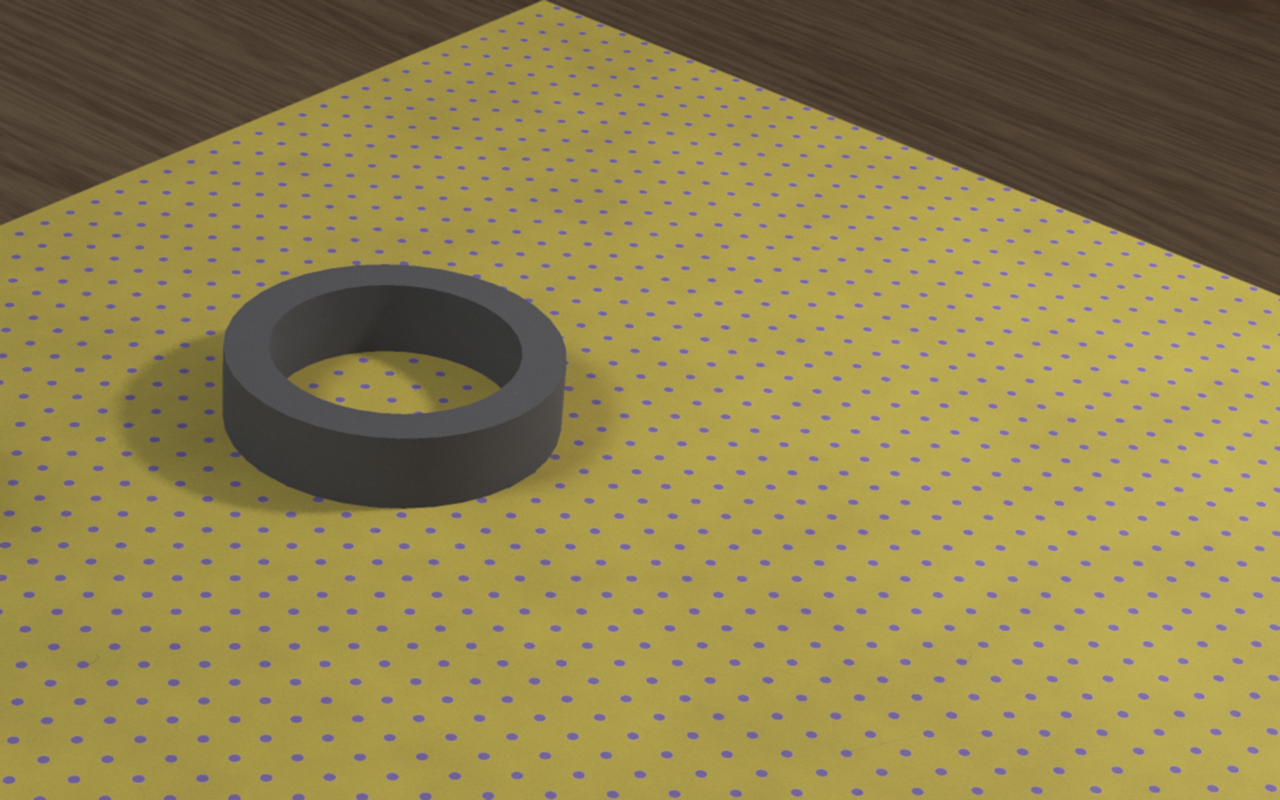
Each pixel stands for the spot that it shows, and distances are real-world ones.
[INFO] direct distance the spot at (532, 371)–the spot at (227, 338): 0.092 metres.
[INFO] nearer of the spot at (487, 487) and the spot at (204, 1): The spot at (487, 487).
[INFO] nearer to lens (the spot at (1042, 216) / the spot at (532, 371)): The spot at (532, 371).
